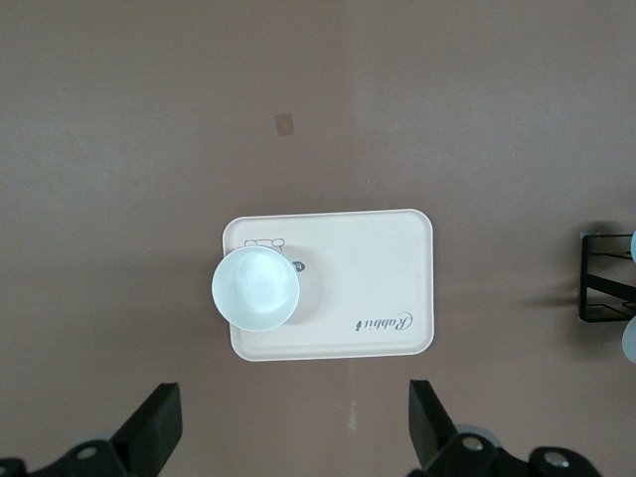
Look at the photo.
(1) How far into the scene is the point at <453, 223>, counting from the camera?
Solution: Around 0.565m.
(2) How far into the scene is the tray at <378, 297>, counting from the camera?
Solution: Around 0.579m.
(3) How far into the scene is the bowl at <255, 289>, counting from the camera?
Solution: Around 0.564m.
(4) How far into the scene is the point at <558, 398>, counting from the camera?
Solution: Around 0.597m.
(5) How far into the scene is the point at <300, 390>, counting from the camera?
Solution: Around 0.600m.
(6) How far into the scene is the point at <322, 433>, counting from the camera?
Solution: Around 0.608m.
